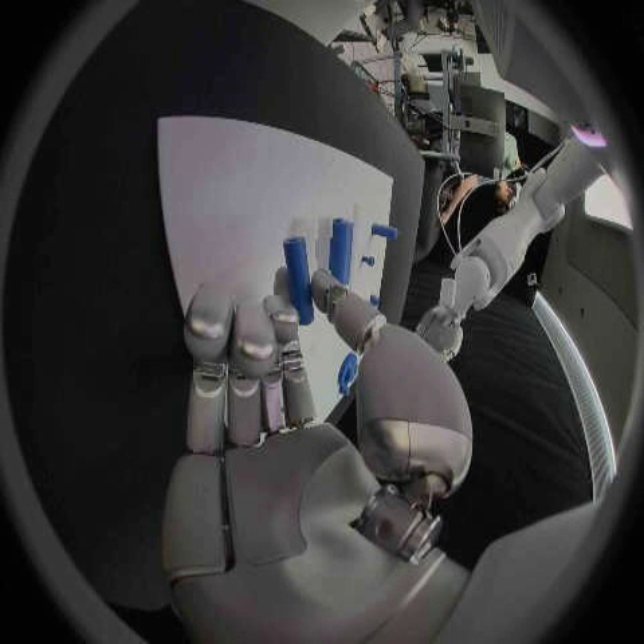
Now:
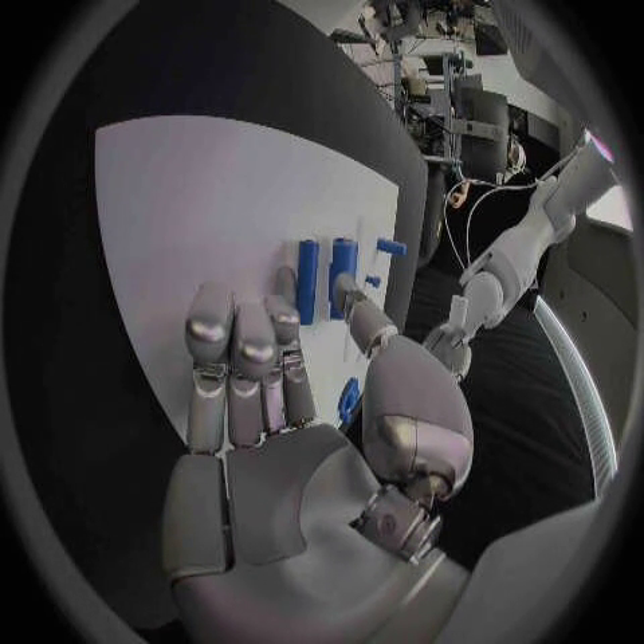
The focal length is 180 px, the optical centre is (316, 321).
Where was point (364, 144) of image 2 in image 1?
[360, 141]
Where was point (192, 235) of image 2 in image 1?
[226, 208]
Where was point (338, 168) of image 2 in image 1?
[338, 162]
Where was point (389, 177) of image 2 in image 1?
[385, 171]
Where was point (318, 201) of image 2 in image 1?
[321, 190]
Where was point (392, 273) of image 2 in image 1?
[388, 255]
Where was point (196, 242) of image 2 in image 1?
[229, 214]
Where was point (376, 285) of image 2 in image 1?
[371, 263]
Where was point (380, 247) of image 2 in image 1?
[375, 232]
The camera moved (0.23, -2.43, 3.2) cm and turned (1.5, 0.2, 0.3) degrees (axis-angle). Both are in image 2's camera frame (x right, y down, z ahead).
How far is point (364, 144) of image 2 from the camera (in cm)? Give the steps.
Match in image 1: (360, 141)
Lens distortion: too large to triangulate
Estimated depth ~ 18.3 cm
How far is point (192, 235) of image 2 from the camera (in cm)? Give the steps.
Match in image 1: (226, 208)
Lens distortion: too large to triangulate
Estimated depth ~ 8.1 cm
